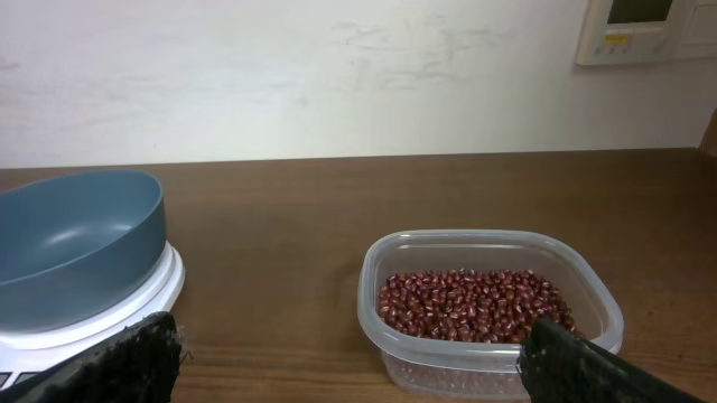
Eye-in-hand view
> Given the fingertips' 50 cm straight-line range, does the bowl at pixel <83, 234> lie out of range? Write 1 for yes and 0 for no.
0
> Toward the white scale at pixel <30, 350> in the image: is the bowl at pixel <83, 234> moved up or down?
down
> Tell me if the gripper is on the right or left side of the white scale at pixel <30, 350> as shown in the photo.
right
> Does 30 cm of forward motion undershoot the white scale at pixel <30, 350>, in terms of where the gripper's fingertips end up? Write 1 for yes and 0 for no.
0
